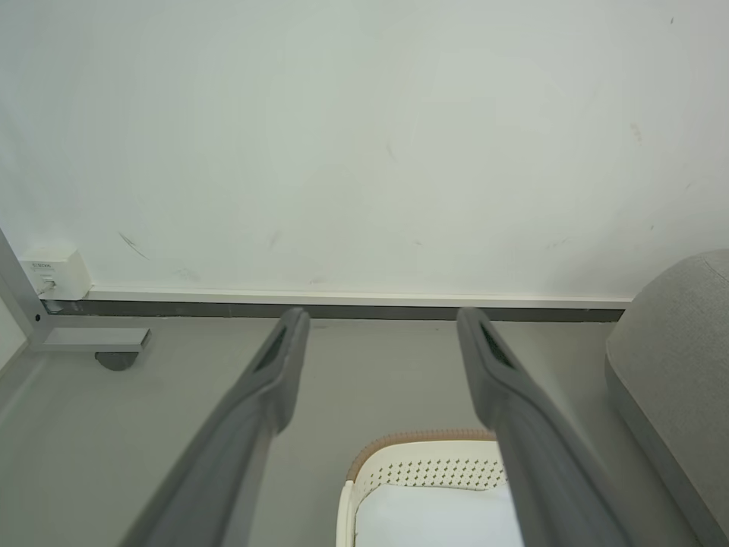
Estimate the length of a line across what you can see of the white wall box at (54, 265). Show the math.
Physical span ≈ 10.9 cm
Opposite edges: (44, 245), (71, 299)
Span in pixels = √((71 − 44)² + (299 − 245)²) = 60 px
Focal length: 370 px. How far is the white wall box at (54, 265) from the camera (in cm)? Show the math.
Distance = focal length × physical span ÷ span in pixels = 370 × 10.9 ÷ 60 = 67.2 cm
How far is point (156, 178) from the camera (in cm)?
62.9
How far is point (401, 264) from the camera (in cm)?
76.8
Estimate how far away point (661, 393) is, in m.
0.53
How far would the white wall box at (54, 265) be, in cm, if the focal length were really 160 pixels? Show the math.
Distance = focal length × physical span ÷ span in pixels = 160 × 10.9 ÷ 60 = 29.1 cm
